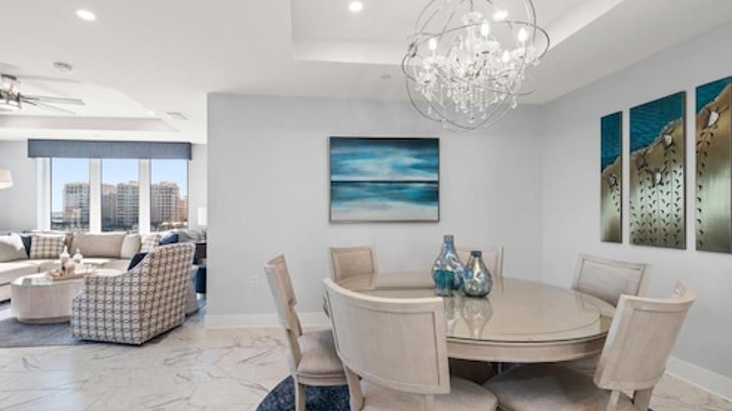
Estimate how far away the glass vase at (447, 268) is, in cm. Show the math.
Edge pixels: (447, 234), (447, 295)
Physical span: about 34.5 cm
Span in pixels = 295 - 234 = 61 px
Focal length: about 360 px
Depth = focal length * physical span / span in pixels = 360 * 34.5 / 61 = 203.6 cm
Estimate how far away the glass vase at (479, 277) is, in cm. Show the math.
Edge pixels: (478, 250), (478, 297)
Physical span: about 25.9 cm
Span in pixels = 297 - 250 = 47 px
Depth = focal length * physical span / span in pixels = 360 * 25.9 / 47 = 198.4 cm
